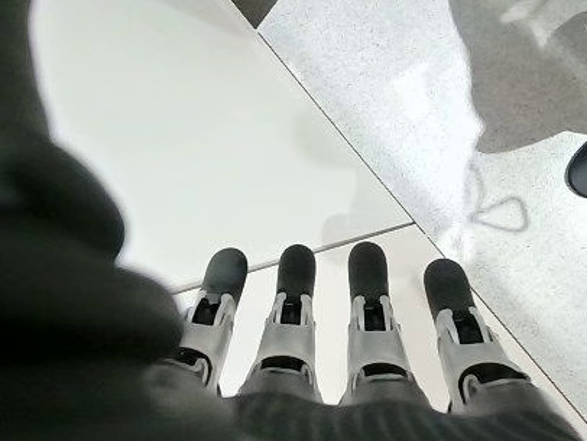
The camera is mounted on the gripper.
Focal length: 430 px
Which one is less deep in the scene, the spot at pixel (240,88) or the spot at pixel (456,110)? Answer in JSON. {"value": "spot at pixel (240,88)"}
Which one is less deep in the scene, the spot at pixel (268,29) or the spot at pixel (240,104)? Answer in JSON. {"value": "spot at pixel (240,104)"}
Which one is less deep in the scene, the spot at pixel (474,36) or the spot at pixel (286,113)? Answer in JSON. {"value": "spot at pixel (286,113)"}
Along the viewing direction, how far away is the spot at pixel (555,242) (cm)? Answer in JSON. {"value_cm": 47.5}
